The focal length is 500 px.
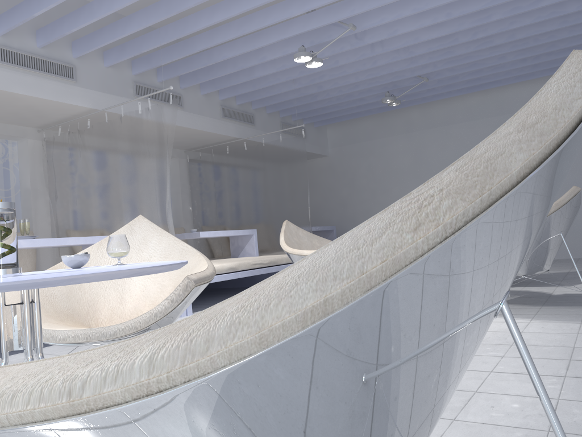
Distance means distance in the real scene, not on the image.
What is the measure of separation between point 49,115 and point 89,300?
337 centimetres

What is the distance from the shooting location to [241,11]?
411 cm

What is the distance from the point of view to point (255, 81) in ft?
20.4

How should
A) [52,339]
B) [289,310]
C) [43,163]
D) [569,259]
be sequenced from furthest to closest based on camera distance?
[569,259], [43,163], [52,339], [289,310]

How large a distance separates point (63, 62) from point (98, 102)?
47 centimetres

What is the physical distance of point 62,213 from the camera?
518cm

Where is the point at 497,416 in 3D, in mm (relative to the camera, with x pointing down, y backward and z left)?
(581, -1483, -608)

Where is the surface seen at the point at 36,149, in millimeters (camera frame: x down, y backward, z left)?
(-737, -5421, 2736)

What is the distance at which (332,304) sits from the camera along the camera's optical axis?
360 mm

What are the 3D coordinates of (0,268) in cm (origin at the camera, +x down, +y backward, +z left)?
(12, -123, 71)

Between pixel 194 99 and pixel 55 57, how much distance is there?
5.89 feet

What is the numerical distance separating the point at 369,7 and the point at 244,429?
438cm

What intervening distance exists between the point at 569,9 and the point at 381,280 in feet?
17.6

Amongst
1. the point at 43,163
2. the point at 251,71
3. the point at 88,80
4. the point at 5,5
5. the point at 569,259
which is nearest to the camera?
the point at 5,5

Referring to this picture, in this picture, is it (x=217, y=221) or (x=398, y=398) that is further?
(x=217, y=221)

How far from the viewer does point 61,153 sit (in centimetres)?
521

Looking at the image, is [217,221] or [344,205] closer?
[217,221]

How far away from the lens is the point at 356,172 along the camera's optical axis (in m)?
8.66

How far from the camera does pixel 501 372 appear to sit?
1.91 m

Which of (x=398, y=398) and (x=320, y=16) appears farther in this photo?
(x=320, y=16)

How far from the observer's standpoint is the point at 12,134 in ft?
17.1

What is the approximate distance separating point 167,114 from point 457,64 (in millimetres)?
3506

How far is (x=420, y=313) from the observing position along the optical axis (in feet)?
1.39
